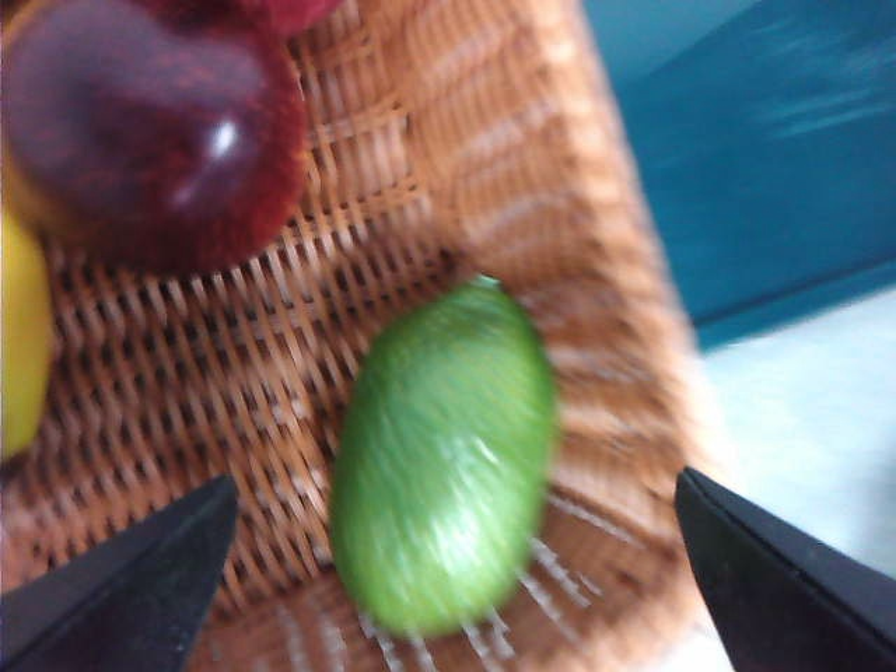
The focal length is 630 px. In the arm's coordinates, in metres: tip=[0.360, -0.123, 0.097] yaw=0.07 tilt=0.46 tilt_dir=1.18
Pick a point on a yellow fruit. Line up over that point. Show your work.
Yellow fruit: at (18, 345)
Where the gripper would land: (442, 472)
Offset right in the image ≈ -0.092 m
Offset up in the image ≈ 0.030 m
Image right, in the arm's axes = (cos(yaw), sin(yaw)) = (cos(0.07), sin(0.07)) = (0.998, 0.070)
Image up, in the arm's axes = (-sin(yaw), cos(yaw)) = (-0.070, 0.998)
Move = offset right × image right + offset up × image up = -0.092 × (0.998, 0.070) + 0.030 × (-0.070, 0.998) = (-0.094, 0.023) m
Target = tip + move = (0.360, -0.123) + (-0.094, 0.023) = (0.266, -0.100) m
Length of the move = √((-0.094)² + 0.023²) = 0.097 m
Lined up already (within 0.02 m)? 0.097 ≥ 0.02, so no
